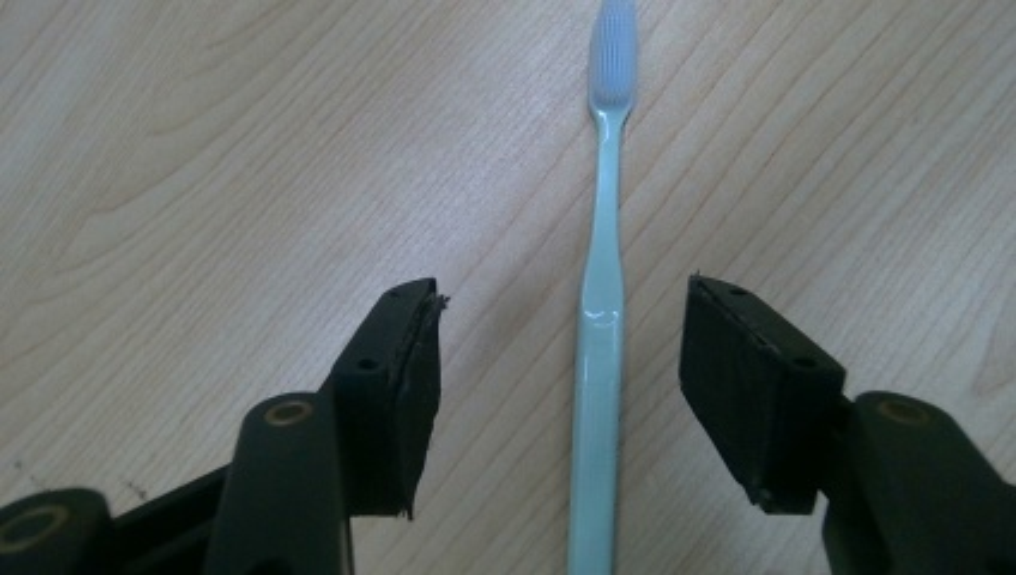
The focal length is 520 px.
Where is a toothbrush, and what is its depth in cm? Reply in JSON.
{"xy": [600, 298], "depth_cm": 14.5}
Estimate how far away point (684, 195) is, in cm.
14.5
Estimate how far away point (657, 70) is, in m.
0.143
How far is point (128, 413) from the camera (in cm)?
16.2
